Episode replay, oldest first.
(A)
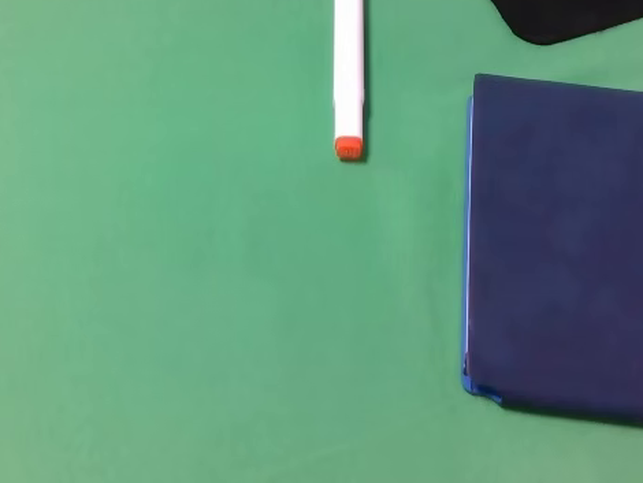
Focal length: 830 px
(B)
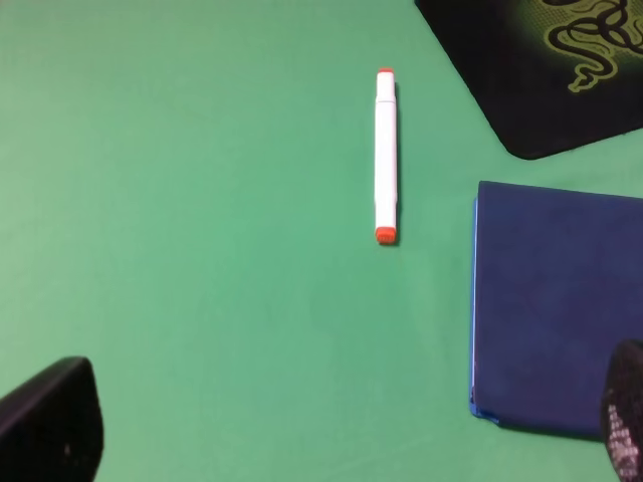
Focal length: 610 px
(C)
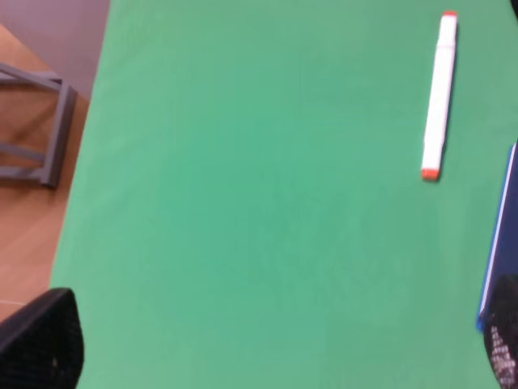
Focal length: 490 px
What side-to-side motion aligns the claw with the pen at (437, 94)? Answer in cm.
right by 14.5

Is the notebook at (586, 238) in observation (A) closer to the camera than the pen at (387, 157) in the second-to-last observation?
yes

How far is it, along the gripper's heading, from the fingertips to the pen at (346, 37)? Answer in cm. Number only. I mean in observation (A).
31.9

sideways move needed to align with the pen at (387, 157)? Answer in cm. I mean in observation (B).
right by 4.1

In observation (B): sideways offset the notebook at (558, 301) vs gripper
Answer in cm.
right by 13.8

